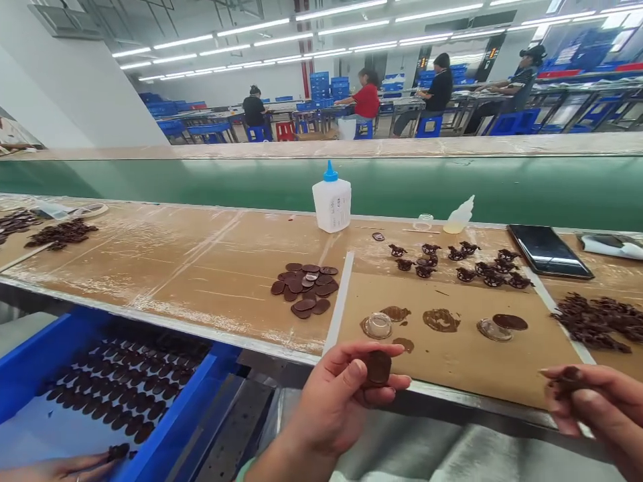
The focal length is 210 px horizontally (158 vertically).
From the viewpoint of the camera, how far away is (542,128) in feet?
11.125

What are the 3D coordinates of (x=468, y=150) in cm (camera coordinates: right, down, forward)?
(63.8, -52.4, 94.8)

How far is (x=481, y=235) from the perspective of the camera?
47.6cm

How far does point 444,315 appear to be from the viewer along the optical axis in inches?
12.68

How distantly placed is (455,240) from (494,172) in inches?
20.16

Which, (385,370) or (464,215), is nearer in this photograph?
(385,370)

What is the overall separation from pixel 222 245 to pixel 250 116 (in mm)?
4354

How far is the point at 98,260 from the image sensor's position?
492 millimetres

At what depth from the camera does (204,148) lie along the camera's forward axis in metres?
1.435

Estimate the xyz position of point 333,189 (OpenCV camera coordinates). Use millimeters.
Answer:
(22, -136, 418)

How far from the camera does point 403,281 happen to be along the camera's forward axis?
380 mm

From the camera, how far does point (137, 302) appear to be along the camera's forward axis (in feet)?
1.257

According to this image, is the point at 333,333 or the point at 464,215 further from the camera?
the point at 464,215

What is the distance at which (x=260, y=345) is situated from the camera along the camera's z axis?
0.304 m

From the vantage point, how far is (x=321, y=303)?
0.352m

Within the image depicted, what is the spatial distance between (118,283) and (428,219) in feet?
2.274

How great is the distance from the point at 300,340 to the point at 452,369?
19.4 cm

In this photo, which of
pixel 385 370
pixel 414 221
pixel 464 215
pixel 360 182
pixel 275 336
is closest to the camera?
pixel 385 370

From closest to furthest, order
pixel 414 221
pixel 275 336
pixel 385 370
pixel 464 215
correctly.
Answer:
pixel 385 370
pixel 275 336
pixel 464 215
pixel 414 221

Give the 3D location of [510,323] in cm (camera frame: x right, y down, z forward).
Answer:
(23.4, 13.5, 27.3)

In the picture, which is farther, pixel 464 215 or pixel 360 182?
pixel 360 182

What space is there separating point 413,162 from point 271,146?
89.1cm

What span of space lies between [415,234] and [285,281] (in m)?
0.321
